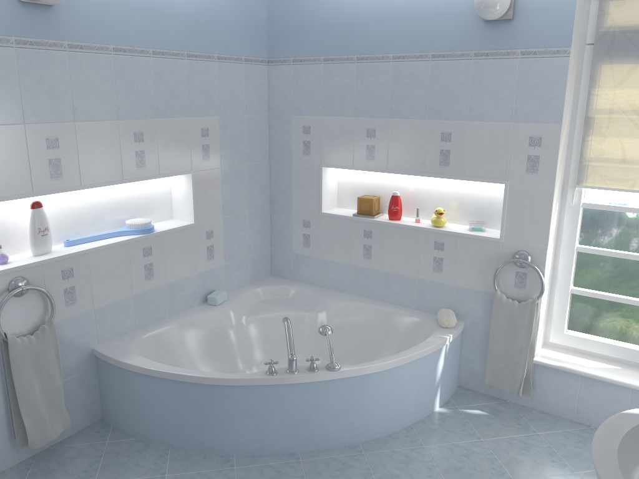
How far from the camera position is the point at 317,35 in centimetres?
361

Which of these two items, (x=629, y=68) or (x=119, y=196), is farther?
(x=119, y=196)

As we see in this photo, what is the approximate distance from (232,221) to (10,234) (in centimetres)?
142

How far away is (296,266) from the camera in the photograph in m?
4.12

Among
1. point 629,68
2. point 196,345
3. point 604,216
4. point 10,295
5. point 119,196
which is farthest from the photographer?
point 196,345

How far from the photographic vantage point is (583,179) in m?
3.05

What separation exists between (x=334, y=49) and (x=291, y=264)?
156cm

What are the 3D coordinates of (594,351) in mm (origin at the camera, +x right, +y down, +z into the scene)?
(1598, 651, 3217)

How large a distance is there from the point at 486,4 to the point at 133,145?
6.58 feet

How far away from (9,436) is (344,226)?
2.28m

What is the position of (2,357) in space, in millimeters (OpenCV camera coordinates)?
(-1512, 564, 2637)

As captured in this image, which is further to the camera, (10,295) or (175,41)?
(175,41)

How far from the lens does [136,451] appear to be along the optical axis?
289 centimetres

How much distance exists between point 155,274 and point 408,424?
172 centimetres

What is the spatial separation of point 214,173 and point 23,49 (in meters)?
1.36

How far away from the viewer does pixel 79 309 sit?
294 centimetres

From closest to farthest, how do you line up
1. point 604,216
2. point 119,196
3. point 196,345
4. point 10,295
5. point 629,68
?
point 10,295
point 629,68
point 604,216
point 119,196
point 196,345

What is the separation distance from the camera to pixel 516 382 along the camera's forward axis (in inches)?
127

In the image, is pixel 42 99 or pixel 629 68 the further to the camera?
pixel 629 68

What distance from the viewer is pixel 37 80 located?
8.46 ft

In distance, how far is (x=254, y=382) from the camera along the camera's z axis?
275cm

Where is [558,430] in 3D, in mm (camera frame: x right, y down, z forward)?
(1339, 1067, 3097)

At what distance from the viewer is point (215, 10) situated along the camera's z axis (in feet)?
11.2
